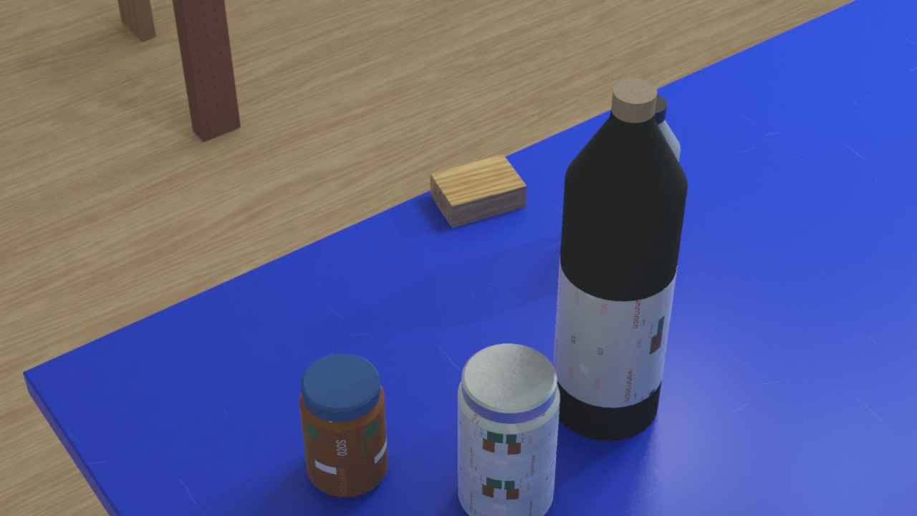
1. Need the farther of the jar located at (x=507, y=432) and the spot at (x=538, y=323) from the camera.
The spot at (x=538, y=323)
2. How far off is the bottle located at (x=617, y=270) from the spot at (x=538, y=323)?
233 mm
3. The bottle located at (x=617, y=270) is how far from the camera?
1022 mm
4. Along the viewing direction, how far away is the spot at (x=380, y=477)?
1103 mm
